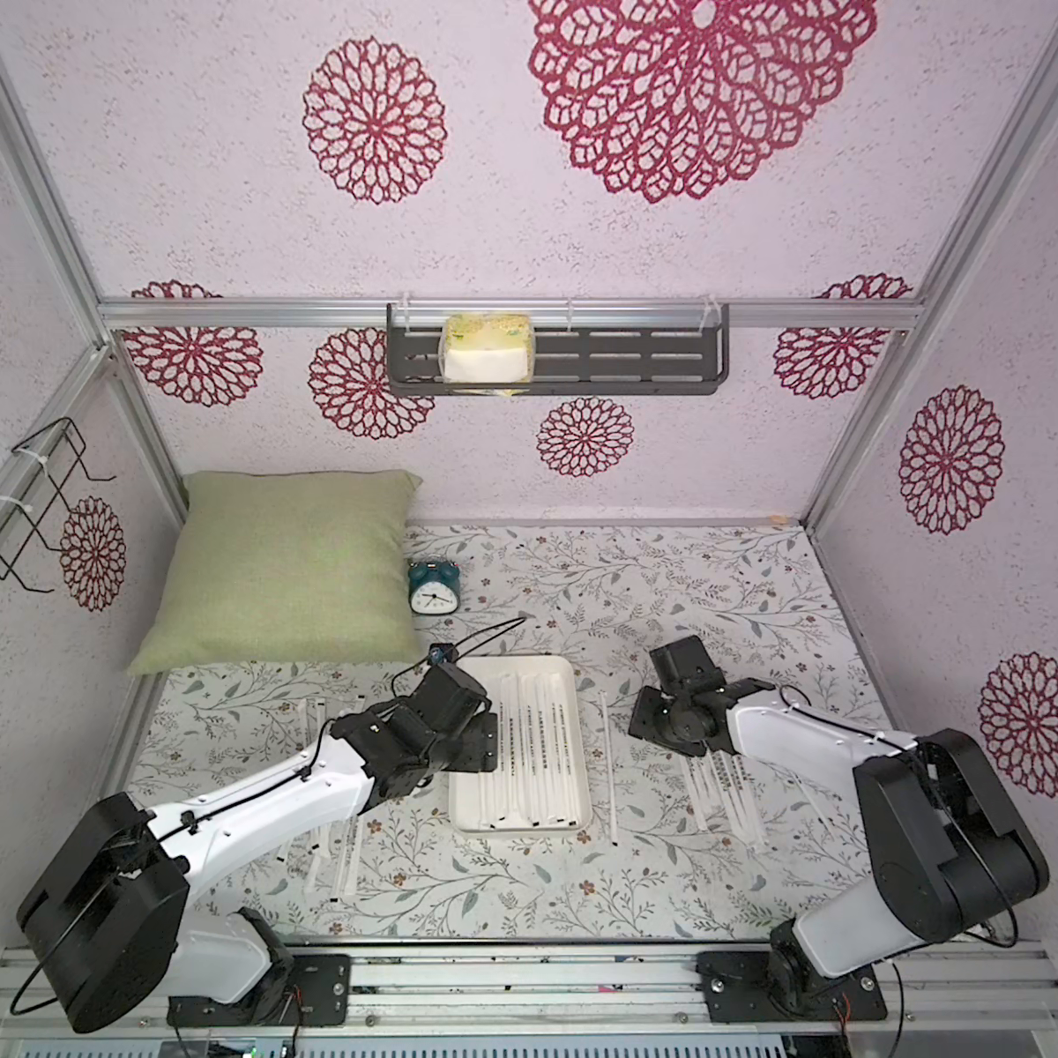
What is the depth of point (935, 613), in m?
0.979
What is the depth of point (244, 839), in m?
0.483
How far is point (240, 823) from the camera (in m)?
0.480
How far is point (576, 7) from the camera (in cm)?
70.5
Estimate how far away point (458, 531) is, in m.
1.235
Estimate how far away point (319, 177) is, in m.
0.831
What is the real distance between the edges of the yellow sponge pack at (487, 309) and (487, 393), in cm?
11.4
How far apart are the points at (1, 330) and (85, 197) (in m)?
0.218
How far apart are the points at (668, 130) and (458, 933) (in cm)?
100.8
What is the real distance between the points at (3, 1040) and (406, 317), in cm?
101.3
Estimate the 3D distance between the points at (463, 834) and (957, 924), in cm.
55.4
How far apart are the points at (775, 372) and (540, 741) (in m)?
0.701
